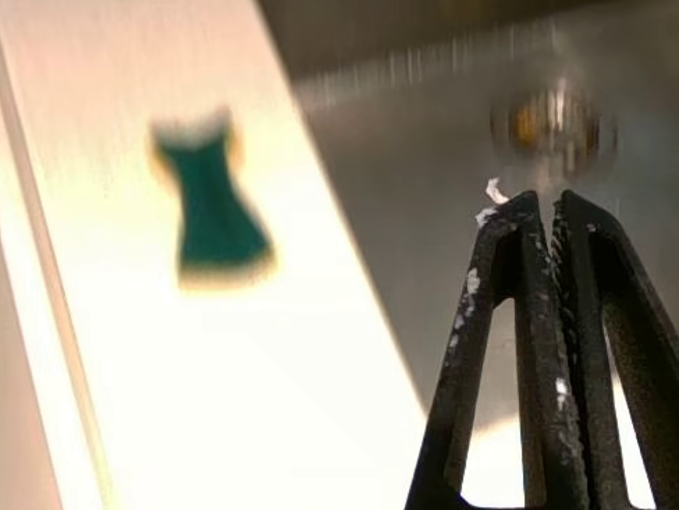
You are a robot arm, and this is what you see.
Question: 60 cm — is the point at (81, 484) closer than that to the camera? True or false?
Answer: true

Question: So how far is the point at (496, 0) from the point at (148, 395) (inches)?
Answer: About 19.1 in apart.

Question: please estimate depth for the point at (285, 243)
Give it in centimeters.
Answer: Approximately 51.2 cm.

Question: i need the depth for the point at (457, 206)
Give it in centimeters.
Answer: About 76.9 cm from the camera.

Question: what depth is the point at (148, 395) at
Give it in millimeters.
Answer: Depth: 469 mm.

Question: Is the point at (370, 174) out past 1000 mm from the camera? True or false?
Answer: false

